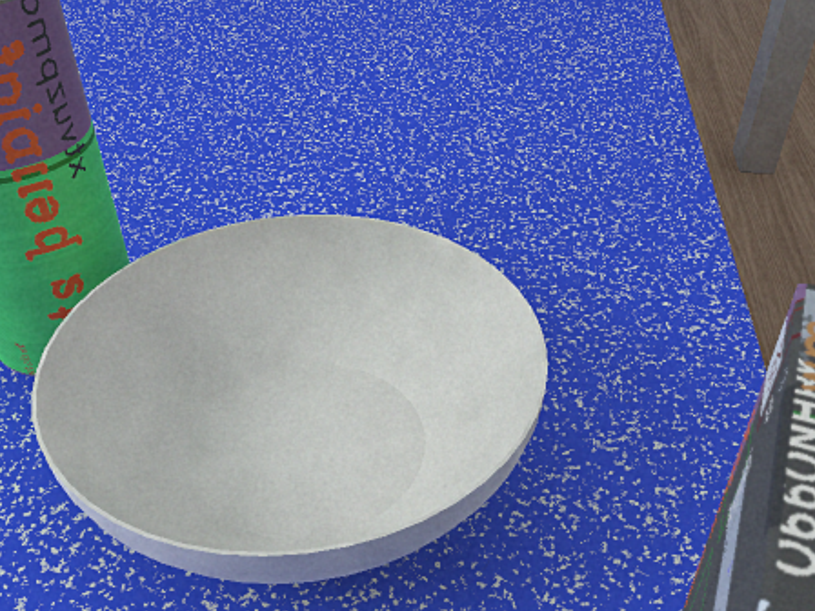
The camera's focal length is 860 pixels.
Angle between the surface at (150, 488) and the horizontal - 33°
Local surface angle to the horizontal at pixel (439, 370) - 34°
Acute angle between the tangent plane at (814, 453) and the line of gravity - 90°
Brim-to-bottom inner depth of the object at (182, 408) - 40 mm
